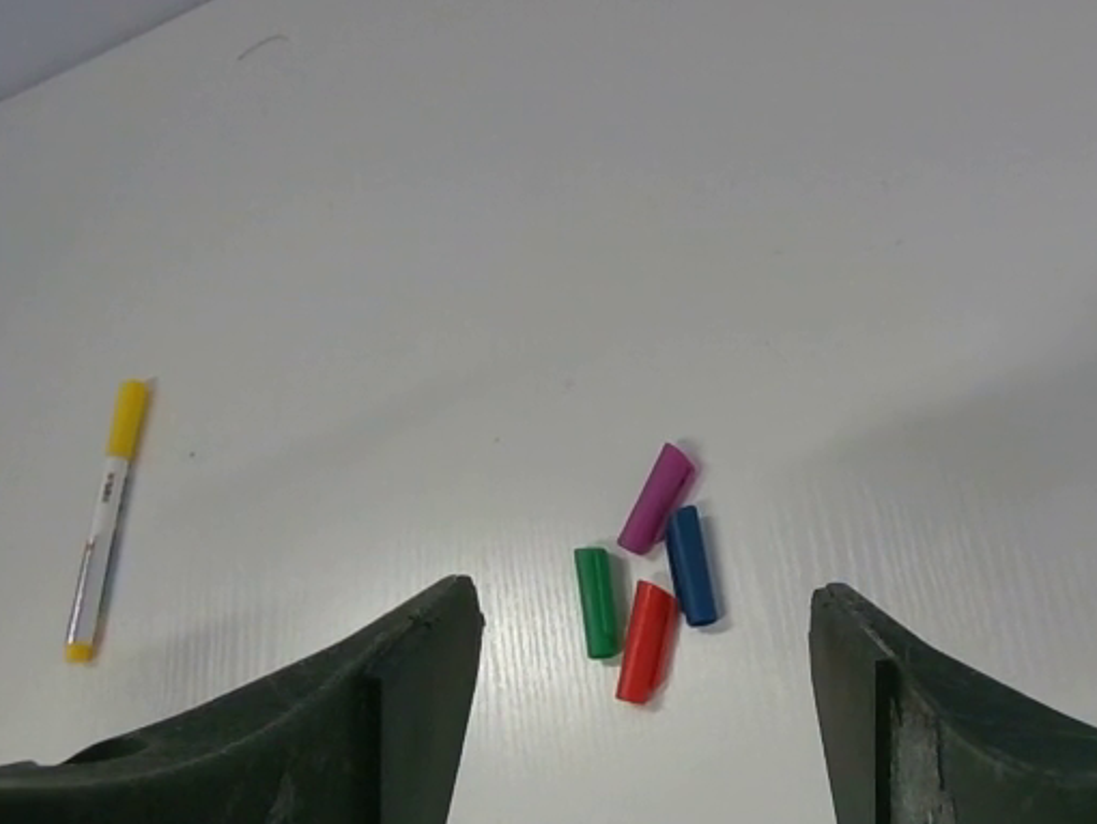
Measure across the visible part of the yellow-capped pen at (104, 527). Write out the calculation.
True size ≈ 14.0 cm
Edges: (75, 660), (137, 381)
Apparent size = sqrt((137 - 75)^2 + (660 - 381)^2) = 286 px
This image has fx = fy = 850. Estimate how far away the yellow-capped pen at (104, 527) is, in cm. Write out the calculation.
Distance from the camera = focal length * true size / apparent size = 850 * 14.0 / 286 = 41.6 cm
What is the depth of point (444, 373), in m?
0.370
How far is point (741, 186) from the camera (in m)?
0.354
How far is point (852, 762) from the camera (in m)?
0.115
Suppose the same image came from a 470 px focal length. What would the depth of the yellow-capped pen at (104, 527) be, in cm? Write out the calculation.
Distance from the camera = focal length * true size / apparent size = 470 * 14.0 / 286 = 23.0 cm
